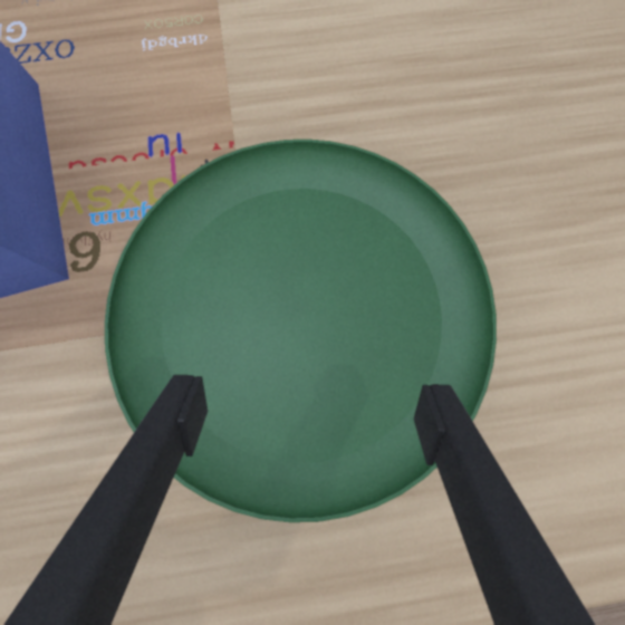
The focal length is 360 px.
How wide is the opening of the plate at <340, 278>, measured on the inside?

16.5 cm

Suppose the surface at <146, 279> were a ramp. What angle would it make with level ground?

23 deg

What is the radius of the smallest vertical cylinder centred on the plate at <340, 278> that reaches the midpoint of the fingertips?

3.8 cm

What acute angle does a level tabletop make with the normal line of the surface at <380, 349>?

90 deg

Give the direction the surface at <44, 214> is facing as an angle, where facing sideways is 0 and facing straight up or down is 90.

0 deg

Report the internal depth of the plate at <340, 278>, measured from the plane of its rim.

1.3 cm

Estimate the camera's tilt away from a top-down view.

13 deg

